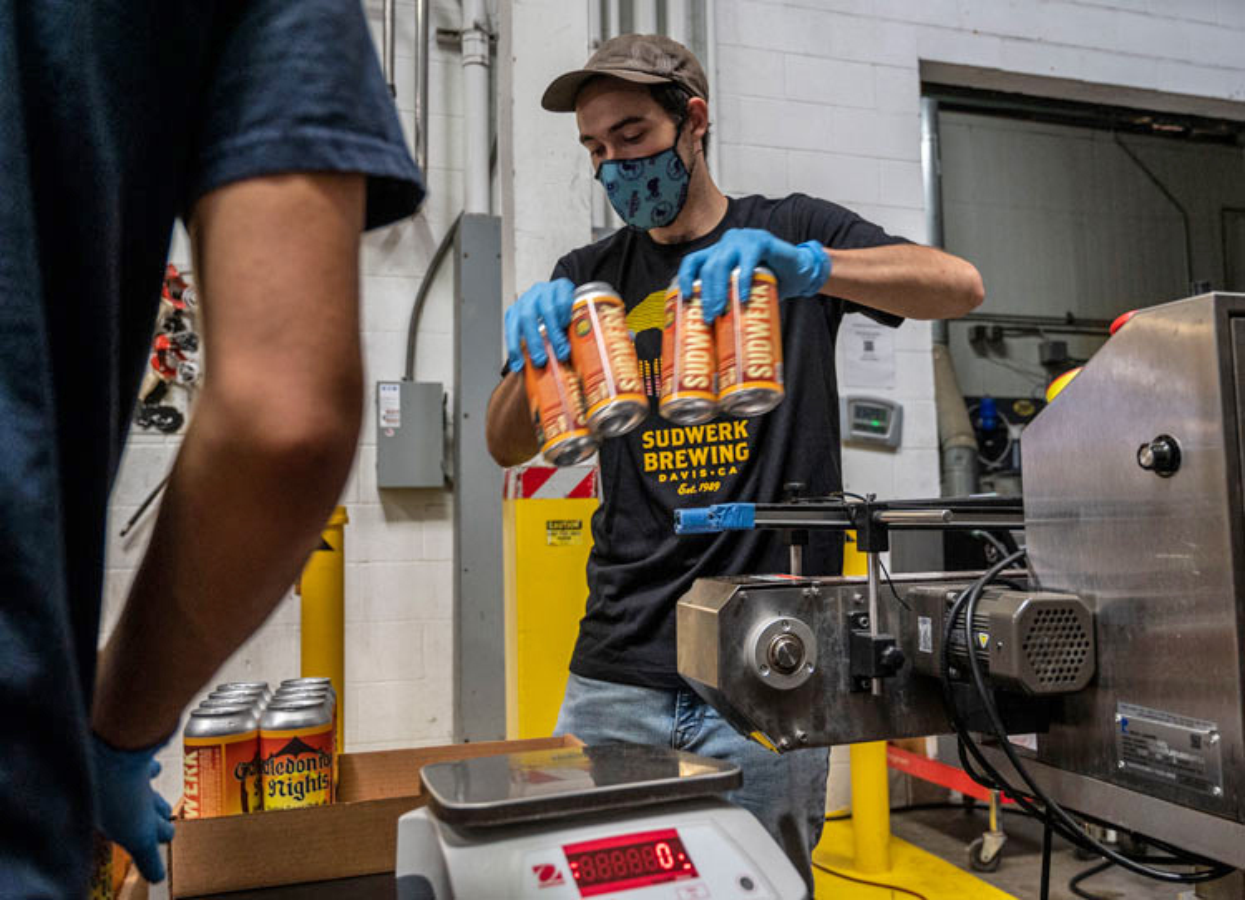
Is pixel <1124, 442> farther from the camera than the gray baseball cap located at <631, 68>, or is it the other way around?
The gray baseball cap located at <631, 68>.
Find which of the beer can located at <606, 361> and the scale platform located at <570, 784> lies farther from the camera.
The beer can.
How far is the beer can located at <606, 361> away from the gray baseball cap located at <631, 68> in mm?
637mm.
